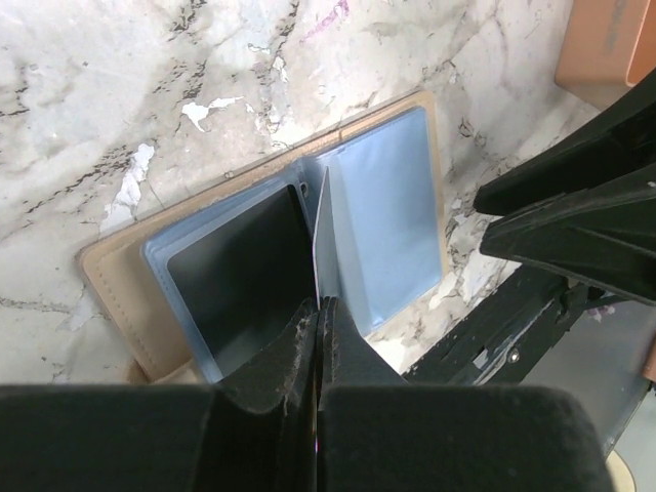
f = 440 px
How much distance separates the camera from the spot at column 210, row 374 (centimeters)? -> It's 15.8 centimeters away.
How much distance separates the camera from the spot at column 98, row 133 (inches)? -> Around 5.0 inches.
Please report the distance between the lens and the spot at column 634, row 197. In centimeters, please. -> The spot at column 634, row 197 sits about 15.2 centimeters away.
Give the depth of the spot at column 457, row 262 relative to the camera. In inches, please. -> That's 10.4 inches.
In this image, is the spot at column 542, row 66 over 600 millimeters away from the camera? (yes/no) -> No.
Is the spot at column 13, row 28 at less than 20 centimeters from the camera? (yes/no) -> Yes.
